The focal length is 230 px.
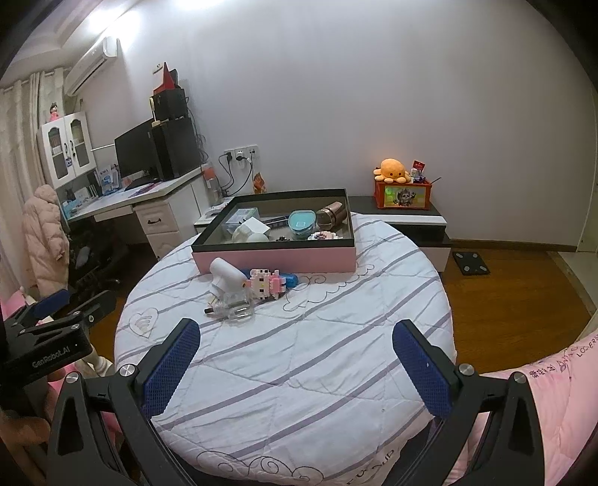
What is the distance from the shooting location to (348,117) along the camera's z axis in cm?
117.6

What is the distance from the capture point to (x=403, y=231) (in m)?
1.145

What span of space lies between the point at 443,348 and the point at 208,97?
5.602 feet

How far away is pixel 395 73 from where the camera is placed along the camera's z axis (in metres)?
0.948

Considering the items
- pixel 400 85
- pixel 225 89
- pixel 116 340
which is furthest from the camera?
pixel 225 89

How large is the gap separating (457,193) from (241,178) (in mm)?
1531

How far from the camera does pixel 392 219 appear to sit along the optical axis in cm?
113.9

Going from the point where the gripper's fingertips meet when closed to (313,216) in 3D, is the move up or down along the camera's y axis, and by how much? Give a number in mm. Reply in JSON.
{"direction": "up", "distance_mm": 116}

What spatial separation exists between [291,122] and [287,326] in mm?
1328

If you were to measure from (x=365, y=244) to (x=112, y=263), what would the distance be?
213.6 cm

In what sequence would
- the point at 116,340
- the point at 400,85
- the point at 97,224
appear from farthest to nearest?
the point at 97,224 → the point at 400,85 → the point at 116,340

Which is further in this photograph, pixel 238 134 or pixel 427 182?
pixel 238 134

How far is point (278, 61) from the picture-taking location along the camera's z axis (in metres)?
1.022

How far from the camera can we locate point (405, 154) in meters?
1.232

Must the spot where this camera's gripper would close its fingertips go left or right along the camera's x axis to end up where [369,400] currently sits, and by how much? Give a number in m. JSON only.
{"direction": "right", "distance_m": 0.074}

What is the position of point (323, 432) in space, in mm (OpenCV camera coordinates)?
(27, 166, 170)

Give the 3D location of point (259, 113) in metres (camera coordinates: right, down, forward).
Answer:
(-0.221, -0.898, 1.244)

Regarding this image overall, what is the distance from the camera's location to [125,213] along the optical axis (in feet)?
3.838

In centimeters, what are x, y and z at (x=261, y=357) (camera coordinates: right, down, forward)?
(-3.9, 12.0, 25.4)

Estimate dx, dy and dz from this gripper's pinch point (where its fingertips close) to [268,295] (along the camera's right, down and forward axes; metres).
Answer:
(-0.040, 0.021, 0.204)

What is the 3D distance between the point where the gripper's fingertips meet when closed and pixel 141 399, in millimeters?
93

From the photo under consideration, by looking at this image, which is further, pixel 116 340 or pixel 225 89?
pixel 225 89

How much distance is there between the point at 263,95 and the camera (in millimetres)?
1171

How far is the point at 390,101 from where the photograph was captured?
1.062 m

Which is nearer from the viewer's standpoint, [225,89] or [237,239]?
[237,239]

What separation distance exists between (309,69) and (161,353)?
150.1 centimetres

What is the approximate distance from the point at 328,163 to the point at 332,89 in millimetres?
486
